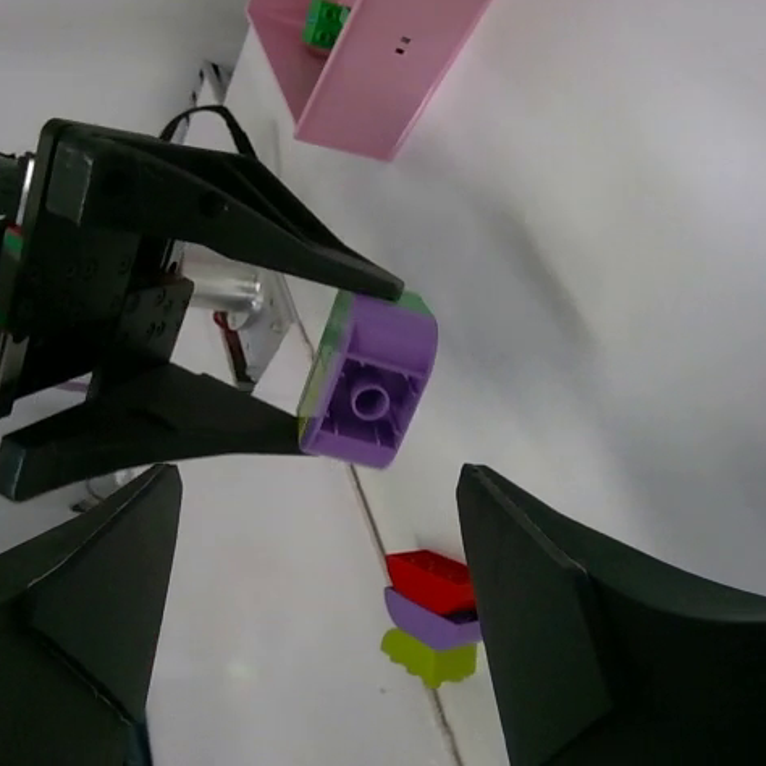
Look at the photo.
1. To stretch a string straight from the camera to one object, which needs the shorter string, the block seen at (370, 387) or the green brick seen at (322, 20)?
the block
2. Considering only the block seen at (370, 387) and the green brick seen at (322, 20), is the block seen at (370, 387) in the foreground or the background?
the foreground
